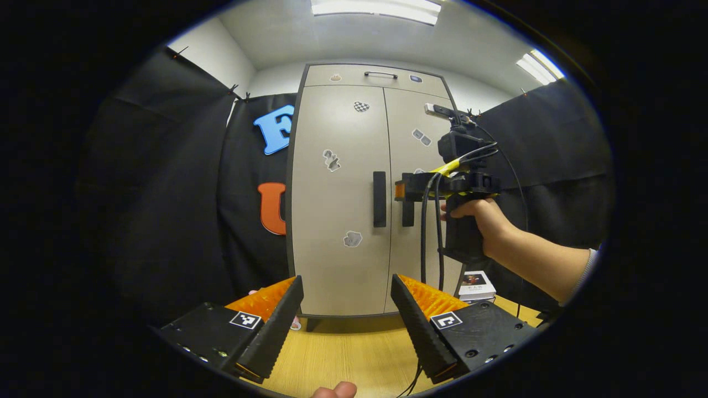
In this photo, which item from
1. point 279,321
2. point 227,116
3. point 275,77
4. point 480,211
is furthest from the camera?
point 275,77

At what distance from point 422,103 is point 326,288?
689mm

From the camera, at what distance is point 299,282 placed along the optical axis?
0.138 m

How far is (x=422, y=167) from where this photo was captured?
0.439 meters

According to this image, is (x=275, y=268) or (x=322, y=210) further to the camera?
(x=275, y=268)

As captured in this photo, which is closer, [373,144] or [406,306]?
[406,306]

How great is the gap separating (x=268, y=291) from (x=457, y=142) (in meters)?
0.295

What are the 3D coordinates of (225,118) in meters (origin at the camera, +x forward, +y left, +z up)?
(0.698, 0.721, 0.533)

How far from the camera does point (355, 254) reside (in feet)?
1.414

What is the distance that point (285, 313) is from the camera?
8.8cm

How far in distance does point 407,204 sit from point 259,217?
758mm

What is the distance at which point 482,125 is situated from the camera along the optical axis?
3.094 ft

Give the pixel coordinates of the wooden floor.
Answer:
[349, 353]

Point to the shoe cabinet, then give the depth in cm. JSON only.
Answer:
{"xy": [354, 188], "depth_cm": 43.0}

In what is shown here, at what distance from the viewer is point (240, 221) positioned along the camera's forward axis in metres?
0.793

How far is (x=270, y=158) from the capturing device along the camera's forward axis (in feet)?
2.820

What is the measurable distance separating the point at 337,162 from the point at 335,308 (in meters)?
0.466

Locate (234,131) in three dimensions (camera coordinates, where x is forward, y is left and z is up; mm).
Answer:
(782, 689, 459)

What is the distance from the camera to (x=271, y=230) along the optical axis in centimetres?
84.0
